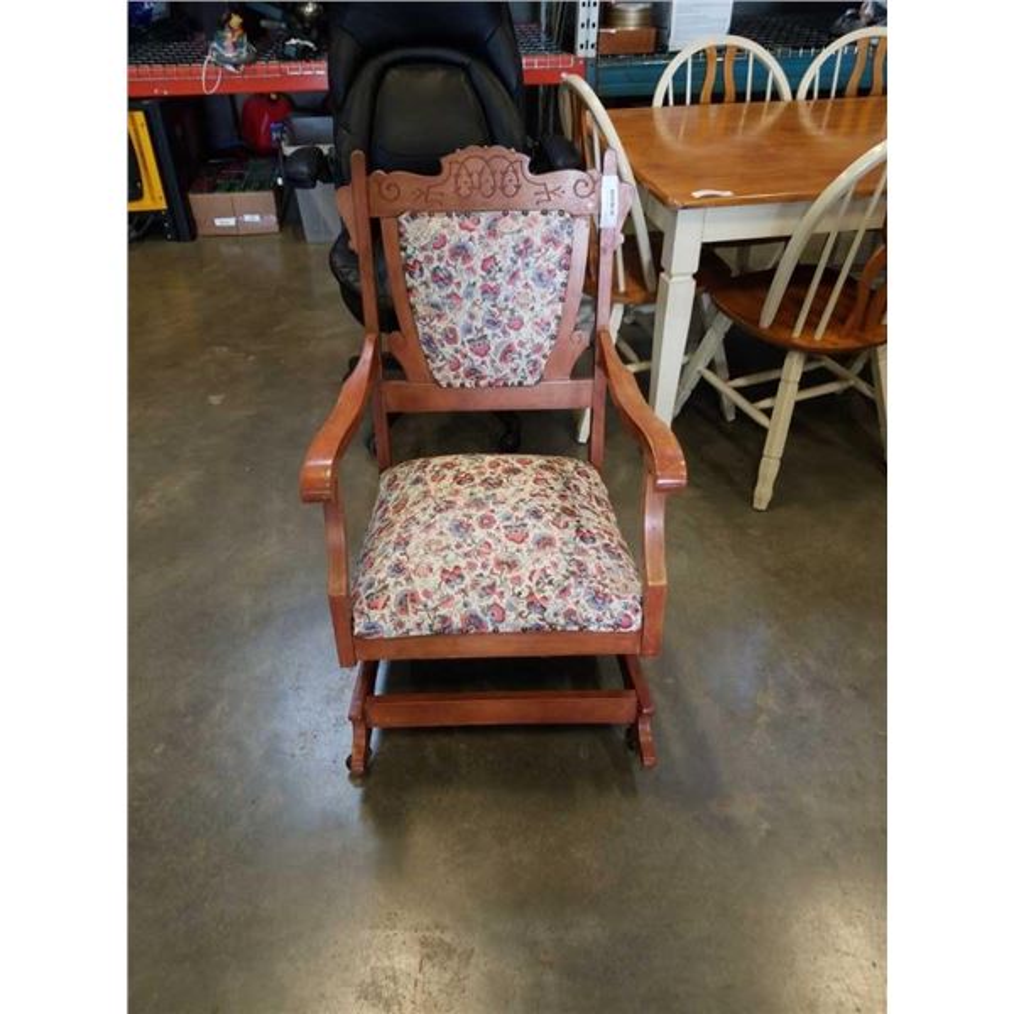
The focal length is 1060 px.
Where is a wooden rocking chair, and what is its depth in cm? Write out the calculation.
Position in the image: (492, 507)
Endpoints: (482, 147), (502, 720)
Size in the image = sqrt((502 - 482)^2 + (720 - 147)^2) = 573 px
True size: about 103.6 cm
Distance from the camera = focal length * true size / size in the image = 1060 * 103.6 / 573 = 191.7 cm
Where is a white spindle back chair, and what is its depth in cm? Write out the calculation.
Position in the image: (812, 313)
Endpoints: (754, 506), (886, 144)
Size in the image = sqrt((886 - 754)^2 + (506 - 144)^2) = 385 px
True size: about 87.1 cm
Distance from the camera = focal length * true size / size in the image = 1060 * 87.1 / 385 = 239.8 cm
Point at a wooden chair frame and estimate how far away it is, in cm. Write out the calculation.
Position in the image: (426, 396)
Endpoints: (477, 147), (502, 720)
Size in the image = sqrt((502 - 477)^2 + (720 - 147)^2) = 574 px
True size: about 103.3 cm
Distance from the camera = focal length * true size / size in the image = 1060 * 103.3 / 574 = 190.8 cm
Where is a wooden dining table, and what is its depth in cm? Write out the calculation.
Position in the image: (732, 188)
Endpoints: (651, 404), (813, 100)
Size in the image = sqrt((813 - 651)^2 + (404 - 100)^2) = 344 px
True size: about 79.8 cm
Distance from the camera = focal length * true size / size in the image = 1060 * 79.8 / 344 = 245.9 cm
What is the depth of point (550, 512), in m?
1.90
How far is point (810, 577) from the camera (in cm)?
240.6
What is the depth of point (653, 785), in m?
2.00
